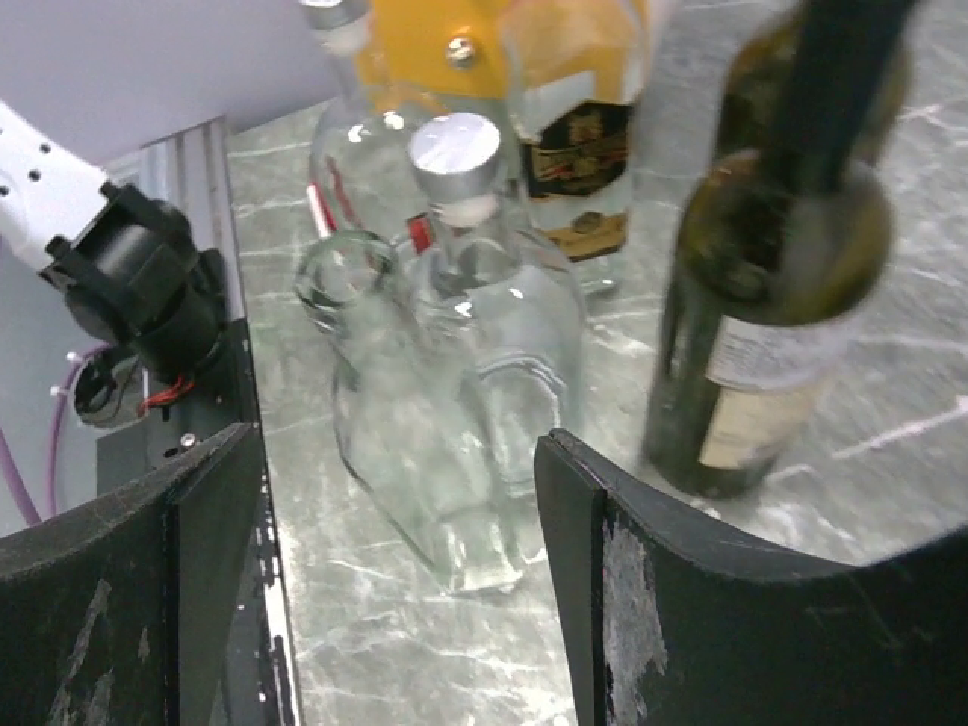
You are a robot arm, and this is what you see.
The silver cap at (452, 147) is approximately 3.1 centimetres in width.
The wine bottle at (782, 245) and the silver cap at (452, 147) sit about 11.8 centimetres from each other.
